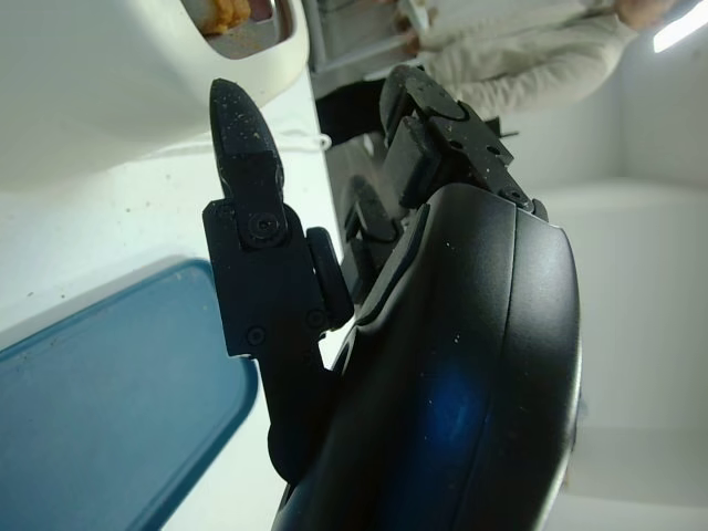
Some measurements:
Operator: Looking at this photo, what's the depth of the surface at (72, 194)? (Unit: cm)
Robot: 20.6 centimeters
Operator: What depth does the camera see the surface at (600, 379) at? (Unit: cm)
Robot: 264.6 centimeters
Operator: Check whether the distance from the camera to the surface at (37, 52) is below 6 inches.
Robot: yes
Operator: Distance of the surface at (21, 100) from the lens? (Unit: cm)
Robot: 11.4 centimeters
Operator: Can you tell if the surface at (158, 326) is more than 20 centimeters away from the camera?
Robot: yes
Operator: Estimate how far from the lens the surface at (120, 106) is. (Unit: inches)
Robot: 4.7 inches
